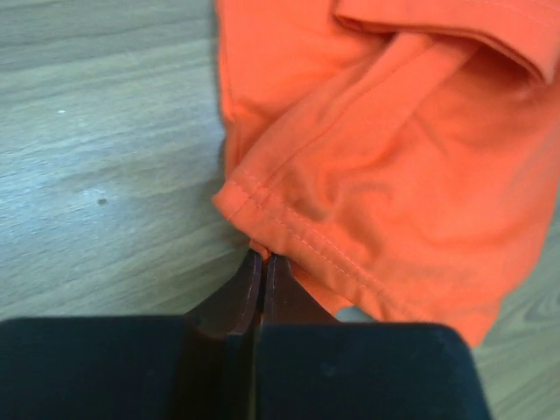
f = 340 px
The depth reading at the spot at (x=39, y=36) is 12.3 centimeters.
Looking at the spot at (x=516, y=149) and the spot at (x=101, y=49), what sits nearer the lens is the spot at (x=101, y=49).
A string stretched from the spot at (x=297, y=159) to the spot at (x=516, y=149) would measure 12.2 centimeters.
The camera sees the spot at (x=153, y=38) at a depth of 13.5 centimeters.
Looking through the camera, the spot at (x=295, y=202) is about 14.1 centimeters away.
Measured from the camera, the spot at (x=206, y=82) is 14.3 centimeters away.
